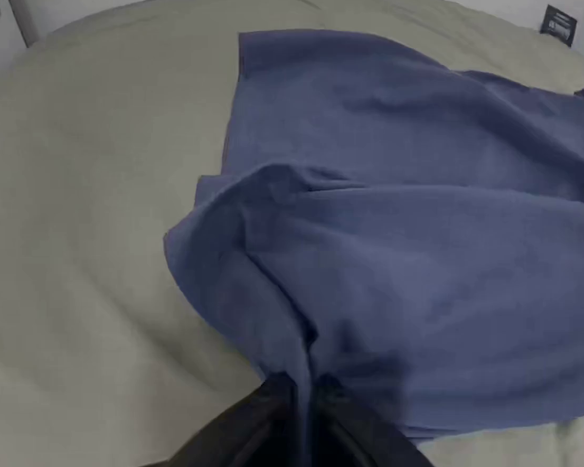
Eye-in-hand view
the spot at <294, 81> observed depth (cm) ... 20.7
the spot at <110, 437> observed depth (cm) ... 9.0
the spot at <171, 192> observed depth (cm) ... 16.1
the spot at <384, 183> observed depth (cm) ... 15.6
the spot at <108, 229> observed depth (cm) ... 14.8
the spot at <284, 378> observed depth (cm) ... 9.4
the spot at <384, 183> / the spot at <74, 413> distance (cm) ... 19.2
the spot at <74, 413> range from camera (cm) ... 9.4
